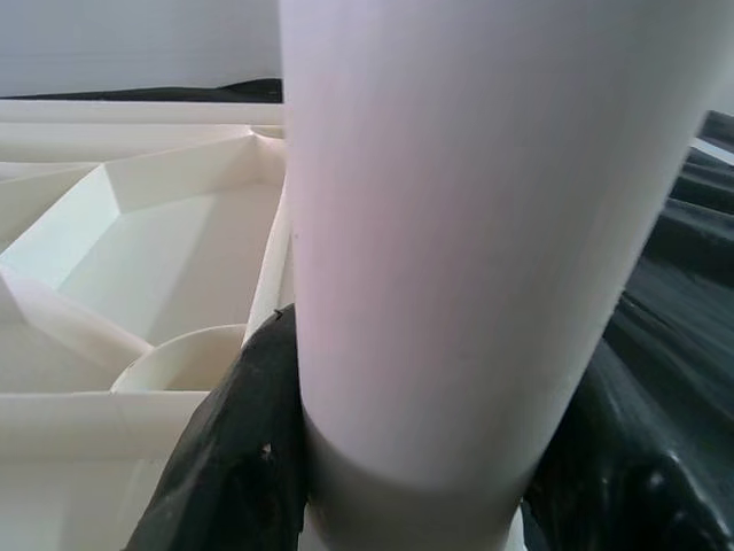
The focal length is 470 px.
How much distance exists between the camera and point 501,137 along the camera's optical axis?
0.05 meters

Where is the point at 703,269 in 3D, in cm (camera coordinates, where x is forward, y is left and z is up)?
(33.1, -24.3, 0.1)

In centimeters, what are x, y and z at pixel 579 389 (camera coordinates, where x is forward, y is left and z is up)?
(6.1, -2.8, -1.6)

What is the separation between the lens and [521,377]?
53mm

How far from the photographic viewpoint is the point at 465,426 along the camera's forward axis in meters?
0.05

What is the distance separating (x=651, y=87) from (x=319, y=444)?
56 millimetres

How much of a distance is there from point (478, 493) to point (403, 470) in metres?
0.01

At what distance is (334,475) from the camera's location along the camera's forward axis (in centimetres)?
6.3

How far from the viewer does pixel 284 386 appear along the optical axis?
0.06 metres

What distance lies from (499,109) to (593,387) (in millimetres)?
38

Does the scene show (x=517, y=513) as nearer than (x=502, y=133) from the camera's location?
No

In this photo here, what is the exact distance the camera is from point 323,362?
56 mm

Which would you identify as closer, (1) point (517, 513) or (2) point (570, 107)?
(2) point (570, 107)

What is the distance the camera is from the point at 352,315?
0.05 meters

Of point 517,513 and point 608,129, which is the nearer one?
point 608,129

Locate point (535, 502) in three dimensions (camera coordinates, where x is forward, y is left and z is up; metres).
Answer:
(0.066, -0.024, -0.033)

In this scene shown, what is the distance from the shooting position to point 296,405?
0.208ft

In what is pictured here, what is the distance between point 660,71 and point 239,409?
60mm

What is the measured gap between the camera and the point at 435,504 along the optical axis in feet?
0.20

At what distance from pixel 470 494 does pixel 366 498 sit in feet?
0.04
